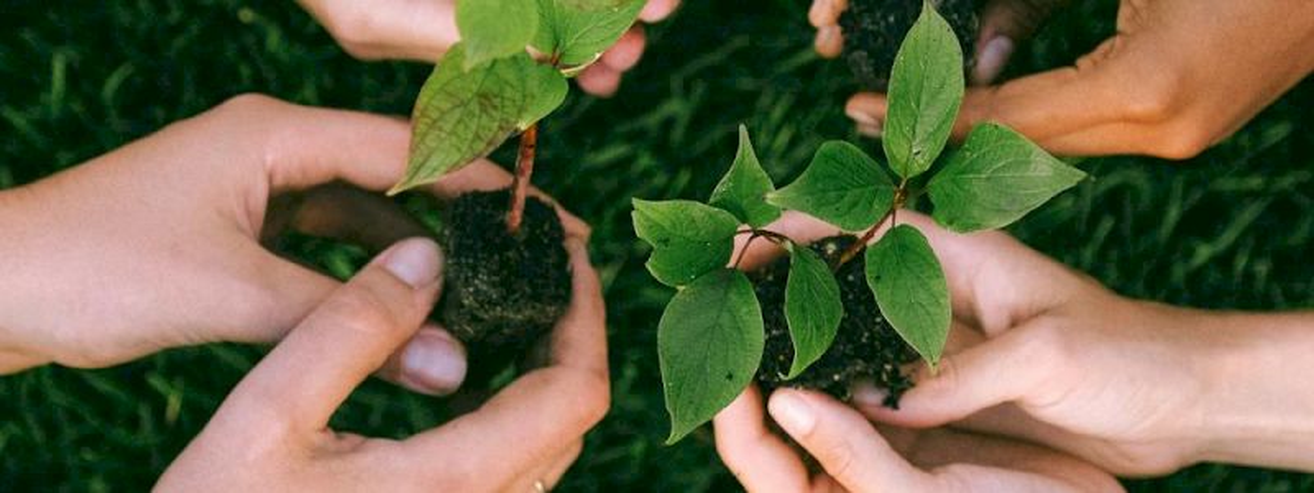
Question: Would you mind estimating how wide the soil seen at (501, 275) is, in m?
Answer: About 0.04 metres

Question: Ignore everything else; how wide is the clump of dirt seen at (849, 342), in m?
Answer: About 0.04 metres

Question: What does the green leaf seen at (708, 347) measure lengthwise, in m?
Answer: About 0.05 metres

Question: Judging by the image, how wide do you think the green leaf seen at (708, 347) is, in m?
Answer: About 0.03 metres

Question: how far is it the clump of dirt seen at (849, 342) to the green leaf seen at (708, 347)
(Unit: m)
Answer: About 0.10 metres

